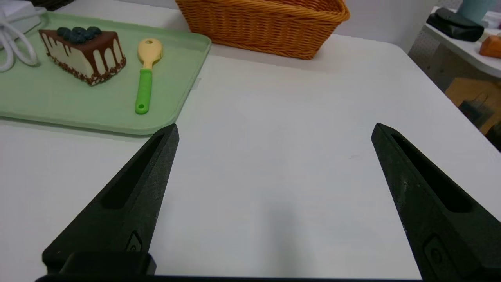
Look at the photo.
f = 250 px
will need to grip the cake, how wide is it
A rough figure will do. Approx. 6 cm.
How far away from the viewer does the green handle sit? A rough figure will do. Approx. 29 cm.
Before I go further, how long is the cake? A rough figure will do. Approx. 9 cm.
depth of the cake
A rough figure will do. Approx. 28 cm.
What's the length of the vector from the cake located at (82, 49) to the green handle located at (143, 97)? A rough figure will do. Approx. 8 cm.
